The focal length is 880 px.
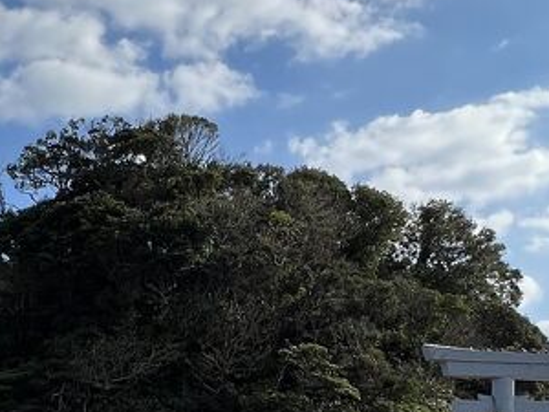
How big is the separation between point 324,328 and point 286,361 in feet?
10.9

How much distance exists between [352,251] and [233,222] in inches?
370

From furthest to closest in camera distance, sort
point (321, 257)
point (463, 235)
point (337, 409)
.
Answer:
point (463, 235) → point (321, 257) → point (337, 409)

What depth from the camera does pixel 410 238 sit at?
5208cm

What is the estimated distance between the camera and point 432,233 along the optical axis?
51936 millimetres

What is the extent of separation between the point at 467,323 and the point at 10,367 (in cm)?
2238

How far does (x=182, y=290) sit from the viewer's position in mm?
38058

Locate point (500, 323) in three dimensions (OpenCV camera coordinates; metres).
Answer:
(12.17, 6.37, 48.44)

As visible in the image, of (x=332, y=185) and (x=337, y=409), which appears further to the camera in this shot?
(x=332, y=185)

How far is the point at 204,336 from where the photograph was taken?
3728cm

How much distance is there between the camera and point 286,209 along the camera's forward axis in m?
43.7

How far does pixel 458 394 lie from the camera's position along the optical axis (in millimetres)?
42146

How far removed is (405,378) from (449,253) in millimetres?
16322

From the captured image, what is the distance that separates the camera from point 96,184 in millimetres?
44803

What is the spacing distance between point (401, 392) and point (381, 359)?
162 cm

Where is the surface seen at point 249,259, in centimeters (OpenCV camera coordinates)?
(-107, 229, 3783)

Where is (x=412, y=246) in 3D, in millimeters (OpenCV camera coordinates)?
(7985, 2387, 52026)

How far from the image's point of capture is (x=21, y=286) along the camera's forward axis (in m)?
40.8

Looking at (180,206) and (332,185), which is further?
(332,185)

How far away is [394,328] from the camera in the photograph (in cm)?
4076

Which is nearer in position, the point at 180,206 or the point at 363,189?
the point at 180,206

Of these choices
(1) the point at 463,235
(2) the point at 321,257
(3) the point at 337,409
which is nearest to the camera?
(3) the point at 337,409

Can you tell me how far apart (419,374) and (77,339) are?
1482cm
